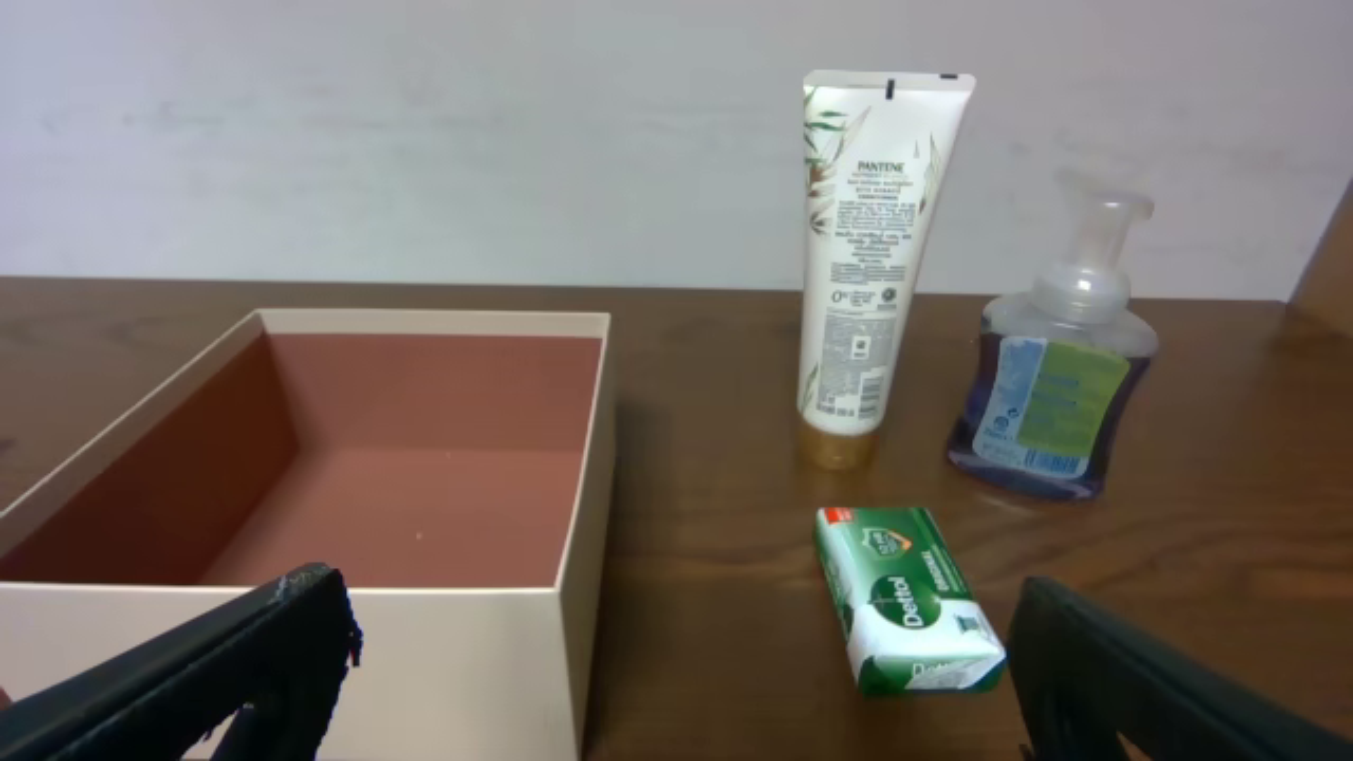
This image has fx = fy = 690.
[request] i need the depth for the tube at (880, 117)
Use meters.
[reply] 0.316
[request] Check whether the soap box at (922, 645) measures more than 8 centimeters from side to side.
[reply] No
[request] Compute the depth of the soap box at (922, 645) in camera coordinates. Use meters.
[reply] 0.262
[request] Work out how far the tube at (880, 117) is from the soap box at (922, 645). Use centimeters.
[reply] 23.0
